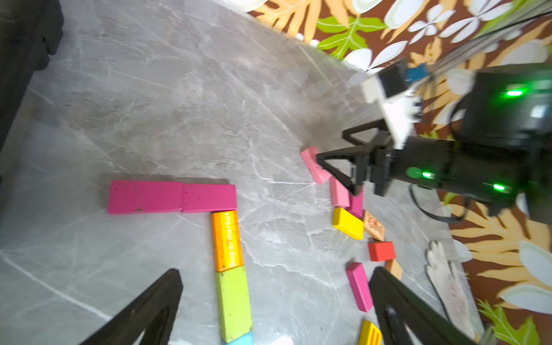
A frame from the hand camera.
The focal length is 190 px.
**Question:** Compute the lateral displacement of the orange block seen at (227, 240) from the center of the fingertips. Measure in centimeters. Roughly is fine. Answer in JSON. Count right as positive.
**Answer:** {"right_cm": -5}

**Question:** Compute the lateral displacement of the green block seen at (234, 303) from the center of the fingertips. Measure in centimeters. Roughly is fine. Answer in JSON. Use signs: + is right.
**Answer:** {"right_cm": -4}

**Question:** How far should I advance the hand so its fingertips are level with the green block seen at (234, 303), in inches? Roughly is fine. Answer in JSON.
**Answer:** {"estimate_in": 2}

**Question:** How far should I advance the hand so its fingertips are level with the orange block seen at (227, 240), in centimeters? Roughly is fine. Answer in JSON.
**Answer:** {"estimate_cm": 10}

